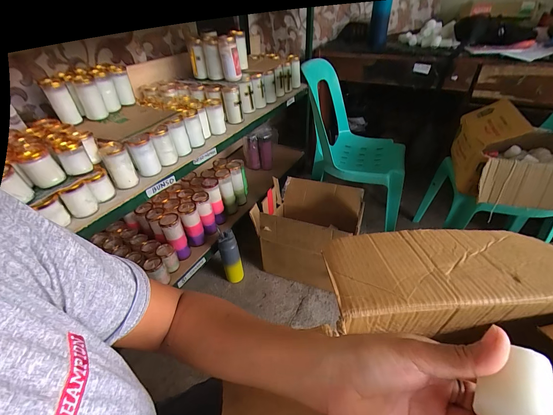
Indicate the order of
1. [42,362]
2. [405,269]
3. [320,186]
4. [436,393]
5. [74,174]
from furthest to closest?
[320,186] > [74,174] > [405,269] > [436,393] > [42,362]

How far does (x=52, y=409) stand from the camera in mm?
165

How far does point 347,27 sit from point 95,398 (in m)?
1.93

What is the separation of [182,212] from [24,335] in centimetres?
92.1

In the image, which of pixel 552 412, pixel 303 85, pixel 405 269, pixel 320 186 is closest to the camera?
pixel 552 412

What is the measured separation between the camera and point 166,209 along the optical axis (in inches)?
42.85

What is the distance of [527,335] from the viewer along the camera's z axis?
0.45 m

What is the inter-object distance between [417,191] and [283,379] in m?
1.80

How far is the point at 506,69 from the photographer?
1157 millimetres

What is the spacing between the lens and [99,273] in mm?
233

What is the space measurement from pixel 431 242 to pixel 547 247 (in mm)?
179

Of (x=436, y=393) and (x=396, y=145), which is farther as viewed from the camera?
(x=396, y=145)

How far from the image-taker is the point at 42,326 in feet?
0.58

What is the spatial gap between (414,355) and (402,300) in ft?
0.53

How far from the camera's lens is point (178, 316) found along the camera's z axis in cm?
30.8

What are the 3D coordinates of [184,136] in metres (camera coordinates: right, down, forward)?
(-0.308, -0.238, 0.905)

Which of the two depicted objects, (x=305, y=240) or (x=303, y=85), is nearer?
(x=305, y=240)

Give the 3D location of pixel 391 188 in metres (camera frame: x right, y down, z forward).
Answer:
(0.480, -0.078, 1.134)

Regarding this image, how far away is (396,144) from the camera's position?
1320 mm

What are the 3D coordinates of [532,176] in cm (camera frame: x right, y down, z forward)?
(80.0, -9.6, 84.7)

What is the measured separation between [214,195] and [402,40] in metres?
1.32

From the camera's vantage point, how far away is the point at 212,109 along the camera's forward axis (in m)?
1.02

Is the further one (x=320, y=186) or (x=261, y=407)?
(x=320, y=186)
